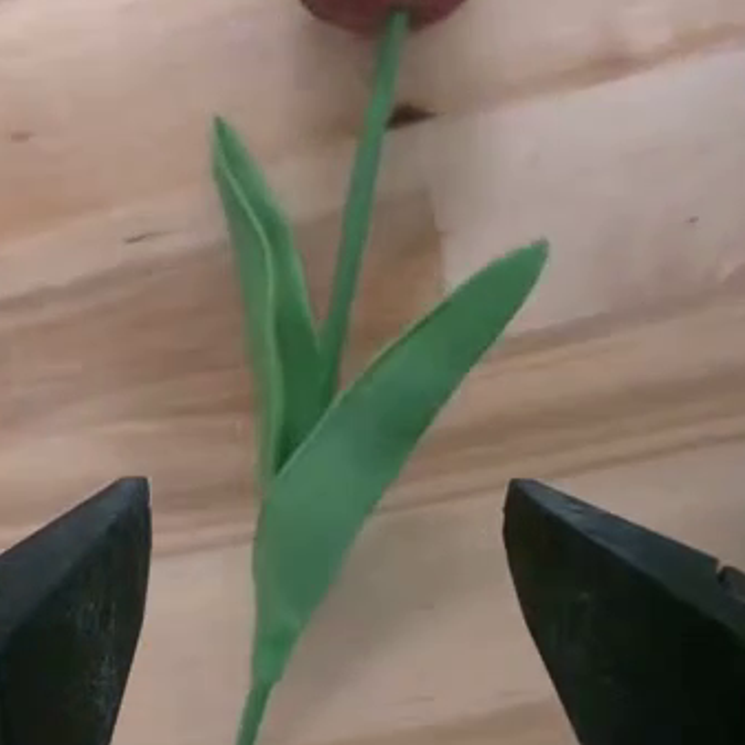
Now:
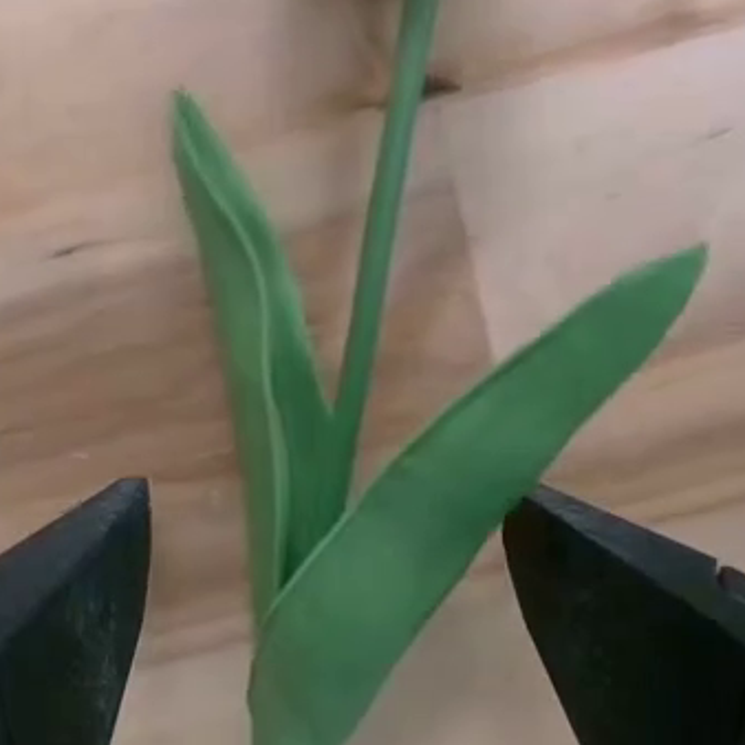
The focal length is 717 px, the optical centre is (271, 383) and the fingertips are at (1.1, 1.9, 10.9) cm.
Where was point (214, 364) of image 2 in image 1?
[238, 326]
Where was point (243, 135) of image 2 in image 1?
[270, 151]
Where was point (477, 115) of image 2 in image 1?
[448, 138]
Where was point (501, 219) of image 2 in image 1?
[466, 218]
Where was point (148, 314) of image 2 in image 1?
[193, 286]
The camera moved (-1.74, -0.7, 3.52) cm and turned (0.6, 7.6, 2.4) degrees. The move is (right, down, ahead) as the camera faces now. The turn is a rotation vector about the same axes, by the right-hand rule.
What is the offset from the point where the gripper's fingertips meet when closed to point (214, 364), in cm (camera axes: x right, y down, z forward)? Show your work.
In image 1: (238, 326)
Lens distortion: small
Corrected for the turn = (238, 326) rotated by (-0.6, -7.6, -2.4) degrees = (139, 336)
Shift in x = 139 - 214 = -75 px
Pixels from centre = 139 - 271 = -132 px
Depth = (focal length * move right - pixels from centre * move ahead) / shift = (717 * (-1.74) - (-132) * 3.52) / (-75) = (-1247.58 - (-464.64)) / (-75) = -782.94 / (-75) = 10.4 cm
Right of the camera = (x - centre x) * depth / focal length = (214 - 271) * 10.4 / 717 = -0.8 cm
Down from the camera = (y - centre y) * depth / focal length = (364 - 383) * 10.4 / 717 = -0.3 cm
Offset = (right, down, depth) - fingertips = (-0.8, -0.3, 10.4) - (1.1, 1.9, 10.9) = (-1.9, -2.2, -0.5) cm
Is that point where the fingertips would close? no
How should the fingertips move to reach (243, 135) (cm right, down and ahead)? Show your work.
In image 1: (270, 151)
Lens distortion: small
Corrected for the turn = (270, 151) rotated by (-0.6, -7.6, -2.4) degrees = (165, 159)
Shift in x = 165 - 243 = -78 px
Pixels from centre = 165 - 271 = -106 px
Depth = (focal length * move right - pixels from centre * move ahead) / shift = (717 * (-1.74) - (-106) * 3.52) / (-78) = (-1247.58 - (-373.12)) / (-78) = -874.46 / (-78) = 11.2 cm
Right of the camera = (x - centre x) * depth / focal length = (243 - 271) * 11.2 / 717 = -0.4 cm
Down from the camera = (y - centre y) * depth / focal length = (135 - 383) * 11.2 / 717 = -3.9 cm
Offset = (right, down, depth) - fingertips = (-0.4, -3.9, 11.2) - (1.1, 1.9, 10.9) = (-1.5, -5.8, 0.3) cm
Is that point where the fingertips would close? no
